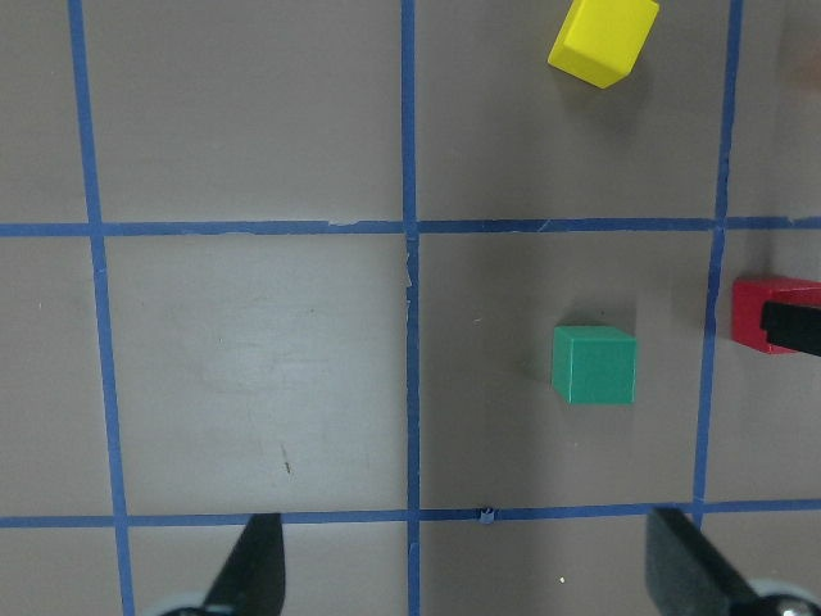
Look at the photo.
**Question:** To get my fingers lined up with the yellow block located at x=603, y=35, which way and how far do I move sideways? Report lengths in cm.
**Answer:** 11.2 cm to the right

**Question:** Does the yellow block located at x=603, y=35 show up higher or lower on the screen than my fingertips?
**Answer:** higher

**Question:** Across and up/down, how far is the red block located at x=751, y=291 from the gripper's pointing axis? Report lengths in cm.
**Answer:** 24.3 cm to the right / 4.0 cm up

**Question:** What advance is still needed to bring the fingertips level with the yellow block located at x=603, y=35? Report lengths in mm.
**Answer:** 251 mm

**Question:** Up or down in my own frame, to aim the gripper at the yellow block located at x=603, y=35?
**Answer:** up

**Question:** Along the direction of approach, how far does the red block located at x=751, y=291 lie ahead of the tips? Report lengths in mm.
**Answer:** 294 mm

